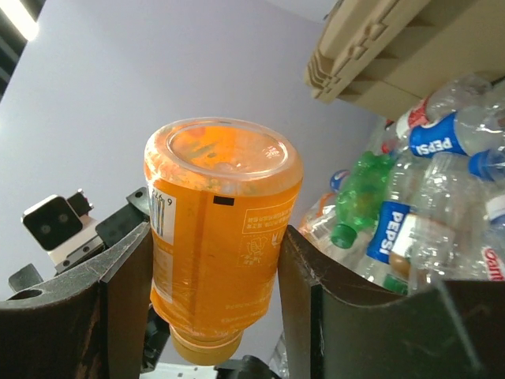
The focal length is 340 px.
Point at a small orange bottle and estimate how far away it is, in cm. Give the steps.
Pixel: (222, 163)
Opposite edges: (154, 242), (280, 242)
Span in the image = 280 - 154 = 126 px
Physical span ≈ 4.6 cm
Distance = focal length × physical span / span in the image = 340 × 4.6 / 126 = 12.4 cm
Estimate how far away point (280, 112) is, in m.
0.83
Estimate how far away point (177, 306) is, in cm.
13.2
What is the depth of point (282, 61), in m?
0.85
